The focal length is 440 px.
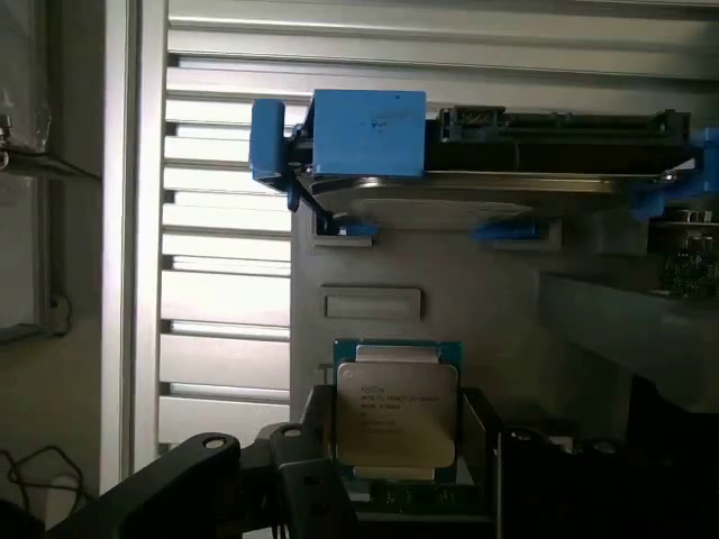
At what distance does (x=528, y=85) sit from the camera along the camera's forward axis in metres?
0.251

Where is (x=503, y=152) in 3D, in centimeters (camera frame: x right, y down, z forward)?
(3.5, -2.9, 10.6)

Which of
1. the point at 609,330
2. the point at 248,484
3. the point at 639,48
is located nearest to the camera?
the point at 248,484

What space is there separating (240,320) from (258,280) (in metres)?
0.027

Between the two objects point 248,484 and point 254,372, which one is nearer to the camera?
point 248,484

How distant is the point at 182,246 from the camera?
0.874 ft

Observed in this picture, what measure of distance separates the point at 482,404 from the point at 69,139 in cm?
124.2

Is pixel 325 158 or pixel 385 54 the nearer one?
pixel 325 158

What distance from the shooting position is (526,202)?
13.5 centimetres

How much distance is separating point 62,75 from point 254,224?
1112mm

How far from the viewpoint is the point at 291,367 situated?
263 millimetres

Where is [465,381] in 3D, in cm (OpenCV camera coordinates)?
(6.3, 6.3, 26.0)

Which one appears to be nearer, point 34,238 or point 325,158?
point 325,158

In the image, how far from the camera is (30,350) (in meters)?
1.123

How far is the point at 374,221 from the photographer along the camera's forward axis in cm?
21.4

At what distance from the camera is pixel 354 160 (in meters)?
0.101

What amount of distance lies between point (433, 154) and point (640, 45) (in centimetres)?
22.3

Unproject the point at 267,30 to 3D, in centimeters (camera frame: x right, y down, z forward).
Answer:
(-5.3, -14.2, 25.4)

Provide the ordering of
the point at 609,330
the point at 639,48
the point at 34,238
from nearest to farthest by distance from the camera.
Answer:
the point at 609,330 < the point at 639,48 < the point at 34,238

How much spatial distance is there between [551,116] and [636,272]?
181 mm

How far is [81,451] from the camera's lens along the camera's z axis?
1.145 meters

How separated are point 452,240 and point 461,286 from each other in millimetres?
27

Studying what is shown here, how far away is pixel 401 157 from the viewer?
3.96 inches
